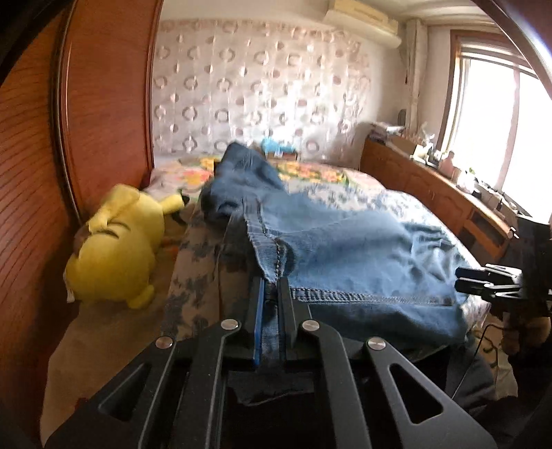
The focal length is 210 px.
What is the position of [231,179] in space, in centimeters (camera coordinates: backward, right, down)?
(-38.2, -7.3, -9.9)

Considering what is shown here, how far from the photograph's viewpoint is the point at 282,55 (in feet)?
4.691

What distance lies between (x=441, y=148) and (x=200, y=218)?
7.052 ft

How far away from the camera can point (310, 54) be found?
1443mm

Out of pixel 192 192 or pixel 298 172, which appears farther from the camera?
pixel 298 172

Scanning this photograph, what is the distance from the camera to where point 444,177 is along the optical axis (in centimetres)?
125.7

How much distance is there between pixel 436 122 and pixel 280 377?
7.600ft

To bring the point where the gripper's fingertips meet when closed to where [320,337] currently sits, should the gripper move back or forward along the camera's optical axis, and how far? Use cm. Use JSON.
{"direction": "back", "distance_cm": 6.1}

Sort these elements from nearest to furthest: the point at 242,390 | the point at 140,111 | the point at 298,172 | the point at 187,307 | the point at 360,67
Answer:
1. the point at 242,390
2. the point at 187,307
3. the point at 140,111
4. the point at 298,172
5. the point at 360,67

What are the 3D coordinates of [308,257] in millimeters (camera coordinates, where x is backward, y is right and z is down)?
(-181, 32, 21)

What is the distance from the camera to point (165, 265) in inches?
19.86

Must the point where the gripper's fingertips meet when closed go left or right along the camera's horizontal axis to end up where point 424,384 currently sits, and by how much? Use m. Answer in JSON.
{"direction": "right", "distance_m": 0.049}

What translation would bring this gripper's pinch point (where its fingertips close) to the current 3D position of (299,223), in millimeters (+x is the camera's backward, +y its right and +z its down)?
(-101, 31, -45)

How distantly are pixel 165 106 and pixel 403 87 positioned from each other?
8.228ft

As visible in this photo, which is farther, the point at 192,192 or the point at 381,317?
the point at 192,192

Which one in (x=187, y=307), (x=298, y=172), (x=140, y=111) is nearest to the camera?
(x=187, y=307)

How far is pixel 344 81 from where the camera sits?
63.86 inches

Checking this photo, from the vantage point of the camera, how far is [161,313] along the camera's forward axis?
1.289 ft

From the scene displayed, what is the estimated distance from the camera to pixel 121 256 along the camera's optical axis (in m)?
0.354

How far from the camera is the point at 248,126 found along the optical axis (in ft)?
6.015

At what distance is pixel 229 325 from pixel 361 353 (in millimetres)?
52

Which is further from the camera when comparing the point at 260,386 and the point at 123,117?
the point at 123,117

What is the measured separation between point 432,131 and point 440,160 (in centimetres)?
35.4

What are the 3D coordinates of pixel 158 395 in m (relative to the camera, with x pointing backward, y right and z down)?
(-0.042, -0.033, 0.047)

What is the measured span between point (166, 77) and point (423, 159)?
2424 millimetres

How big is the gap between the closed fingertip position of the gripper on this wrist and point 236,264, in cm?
8.4

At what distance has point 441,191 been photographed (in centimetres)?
119.1
